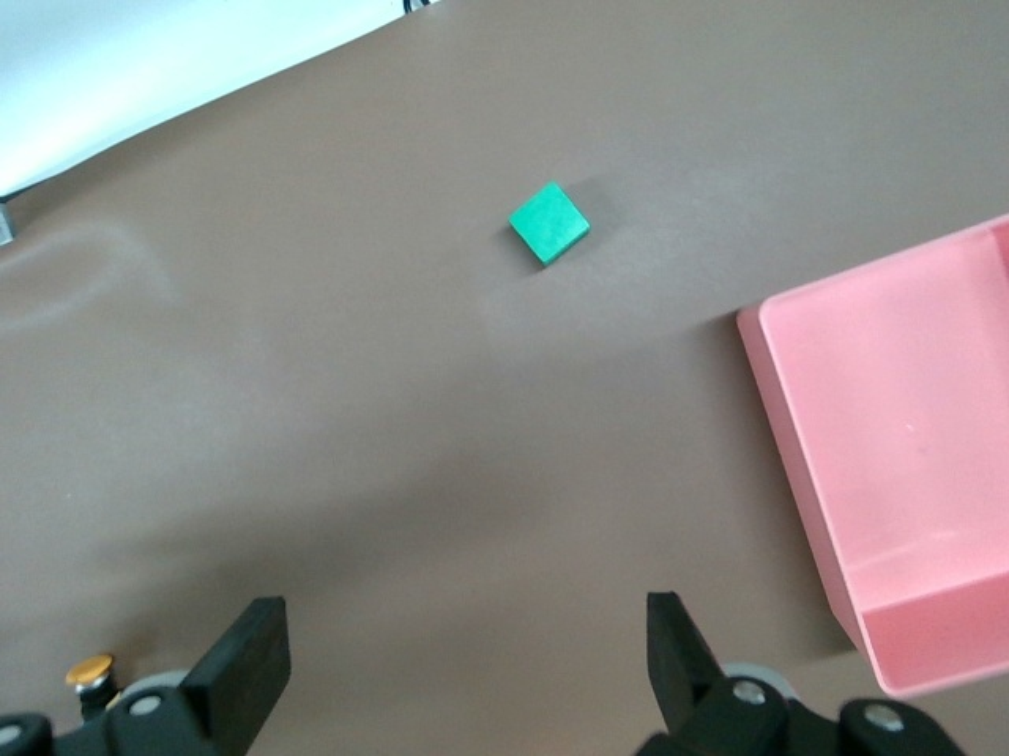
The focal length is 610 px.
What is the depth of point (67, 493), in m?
0.620
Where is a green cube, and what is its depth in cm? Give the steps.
Location: (547, 221)
Opposite edges: (529, 198), (568, 246)
Apparent span = sqrt((568 - 529)^2 + (246 - 198)^2) = 62 px
Actual span: about 5.0 cm
Distance = focal length * actual span / apparent span = 610 * 5.0 / 62 = 49.2 cm
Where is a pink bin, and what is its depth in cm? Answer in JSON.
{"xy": [880, 358], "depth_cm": 53.3}
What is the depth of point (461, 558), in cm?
59.1
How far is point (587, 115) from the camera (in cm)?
53.4
